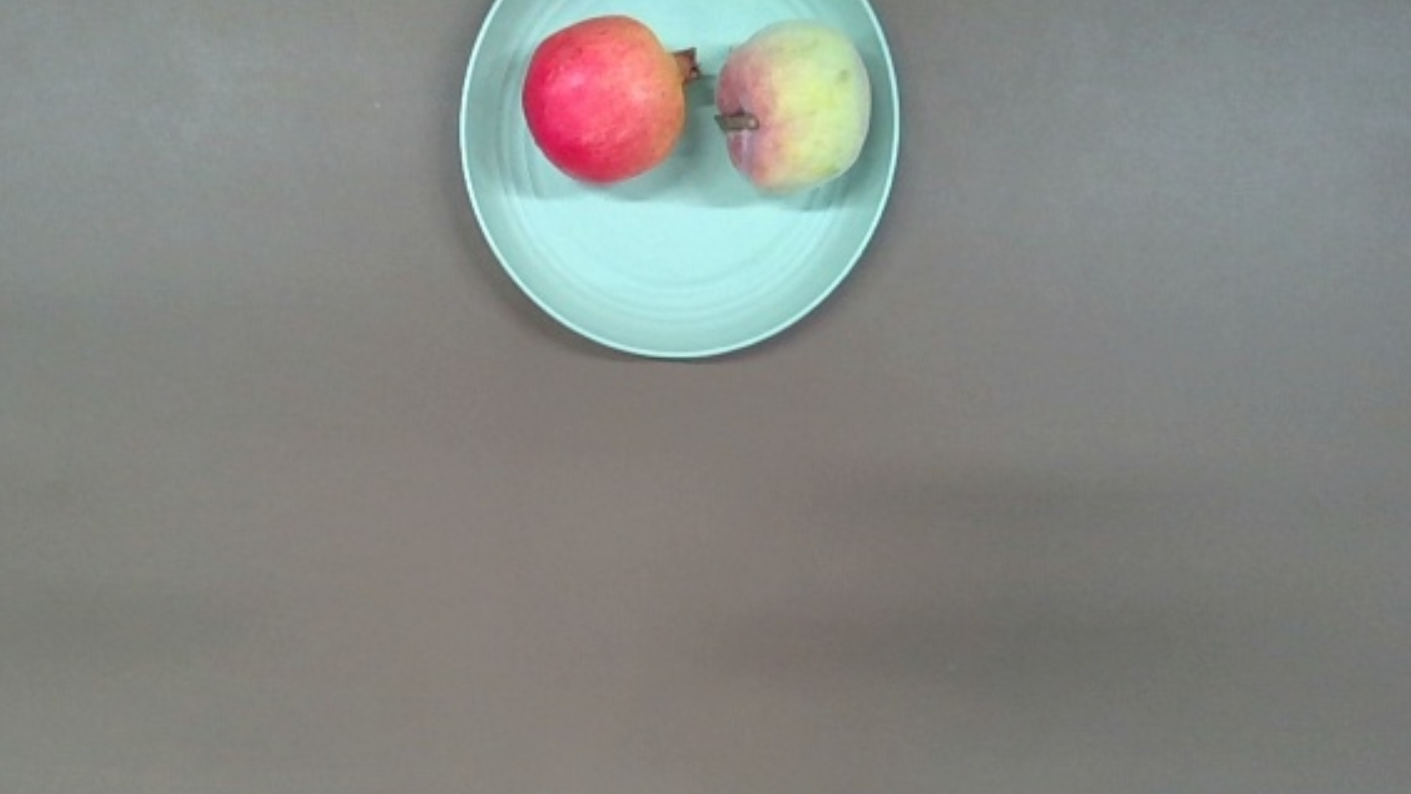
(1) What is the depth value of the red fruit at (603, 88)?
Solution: about 443 mm
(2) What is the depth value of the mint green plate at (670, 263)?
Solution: about 529 mm
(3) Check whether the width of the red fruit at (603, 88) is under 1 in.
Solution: no
